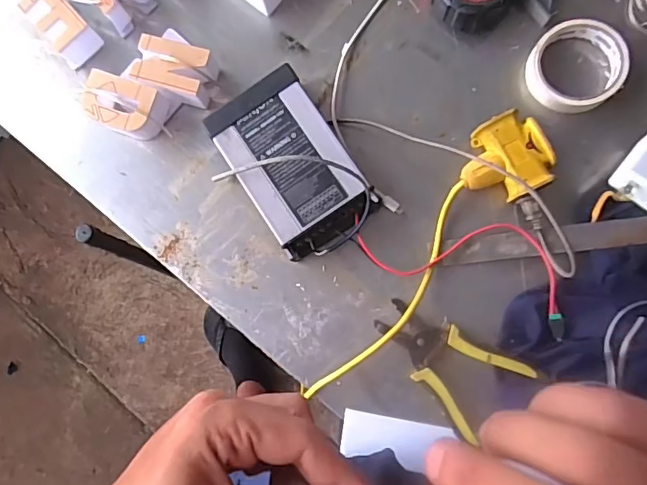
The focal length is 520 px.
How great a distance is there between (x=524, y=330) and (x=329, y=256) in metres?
0.21

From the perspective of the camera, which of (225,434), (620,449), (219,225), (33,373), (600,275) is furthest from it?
(33,373)

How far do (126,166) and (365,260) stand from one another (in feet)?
0.97

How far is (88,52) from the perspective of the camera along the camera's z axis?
2.006 ft

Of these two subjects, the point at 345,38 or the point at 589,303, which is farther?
the point at 345,38

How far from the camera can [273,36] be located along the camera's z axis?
0.61 metres

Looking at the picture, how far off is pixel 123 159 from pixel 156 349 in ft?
2.88

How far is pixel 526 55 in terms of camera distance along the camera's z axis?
1.921 feet

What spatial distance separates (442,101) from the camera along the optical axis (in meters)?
0.59

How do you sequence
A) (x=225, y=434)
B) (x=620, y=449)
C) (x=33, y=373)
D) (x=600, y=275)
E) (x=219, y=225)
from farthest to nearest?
(x=33, y=373) > (x=219, y=225) > (x=600, y=275) > (x=225, y=434) > (x=620, y=449)

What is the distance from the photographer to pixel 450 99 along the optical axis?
0.59 meters

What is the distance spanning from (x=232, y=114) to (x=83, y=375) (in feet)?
3.62

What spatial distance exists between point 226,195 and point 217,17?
0.737 feet

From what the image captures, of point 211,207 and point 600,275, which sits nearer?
point 600,275

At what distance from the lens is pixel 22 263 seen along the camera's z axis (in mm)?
1399

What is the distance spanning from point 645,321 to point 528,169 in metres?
0.18

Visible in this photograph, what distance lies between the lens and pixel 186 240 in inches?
22.97

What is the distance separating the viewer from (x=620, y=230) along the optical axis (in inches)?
20.71

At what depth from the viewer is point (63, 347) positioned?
1.36m

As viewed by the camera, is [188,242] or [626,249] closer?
[626,249]

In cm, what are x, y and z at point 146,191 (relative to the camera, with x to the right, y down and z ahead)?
(-20.6, -5.9, 59.0)

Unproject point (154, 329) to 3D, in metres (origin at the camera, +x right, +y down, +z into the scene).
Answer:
(-0.451, 0.231, 1.357)

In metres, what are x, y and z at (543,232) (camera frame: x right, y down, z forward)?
(0.217, -0.009, 0.532)
